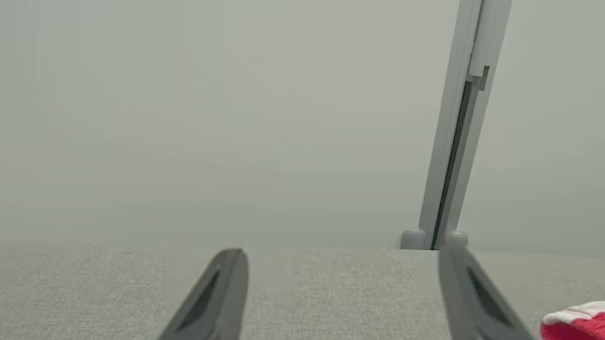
Q: Is it more than 100cm from the camera to pixel [446, 99]?
A. No B. Yes
A: A
Q: Is it more than 60cm from the camera to pixel [109, 214]?
A. Yes B. No
A: A
Q: Is it more than 100cm from the camera to pixel [413, 218]?
A. No B. Yes
A: A
Q: Is it more than 10cm from the camera to pixel [298, 294]?
A. Yes B. No
A: A
Q: Is it more than 17cm from the camera to pixel [25, 266]?
A. Yes B. No
A: A
Q: Is it more than 40cm from the camera to pixel [581, 20]?
A. Yes B. No
A: A
Q: What's the depth to pixel [501, 43]?
A. 68cm B. 36cm
A: A
